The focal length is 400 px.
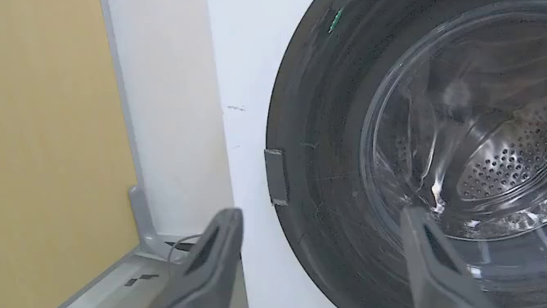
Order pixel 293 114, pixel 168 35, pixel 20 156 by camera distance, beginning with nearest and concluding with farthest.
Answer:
1. pixel 293 114
2. pixel 20 156
3. pixel 168 35

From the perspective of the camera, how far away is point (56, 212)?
93.9cm

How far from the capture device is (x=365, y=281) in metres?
0.439

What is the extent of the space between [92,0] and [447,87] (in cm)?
90.6

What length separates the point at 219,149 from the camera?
1.113 meters

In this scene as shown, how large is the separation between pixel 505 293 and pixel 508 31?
0.279m

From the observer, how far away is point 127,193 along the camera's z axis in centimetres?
115.5

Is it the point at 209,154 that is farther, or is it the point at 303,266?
the point at 209,154

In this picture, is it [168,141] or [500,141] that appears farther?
[168,141]

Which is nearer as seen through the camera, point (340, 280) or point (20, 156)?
point (340, 280)

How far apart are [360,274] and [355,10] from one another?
27.8 cm

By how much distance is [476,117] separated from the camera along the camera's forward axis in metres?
0.421

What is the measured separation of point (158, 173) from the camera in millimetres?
1201

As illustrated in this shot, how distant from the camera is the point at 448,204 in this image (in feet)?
1.523

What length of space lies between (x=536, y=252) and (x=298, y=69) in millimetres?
346

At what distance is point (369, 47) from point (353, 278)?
25.0 cm

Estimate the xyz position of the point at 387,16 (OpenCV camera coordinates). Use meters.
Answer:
(0.102, -0.123, 0.363)

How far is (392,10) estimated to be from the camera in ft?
1.176

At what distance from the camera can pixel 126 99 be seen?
45.27 inches

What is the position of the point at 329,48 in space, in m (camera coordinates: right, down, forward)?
(0.052, -0.098, 0.383)

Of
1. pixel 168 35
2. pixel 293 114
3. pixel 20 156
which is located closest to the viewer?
pixel 293 114

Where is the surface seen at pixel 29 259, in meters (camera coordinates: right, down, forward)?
(-0.503, 0.220, 0.874)

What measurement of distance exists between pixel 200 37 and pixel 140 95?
241 millimetres
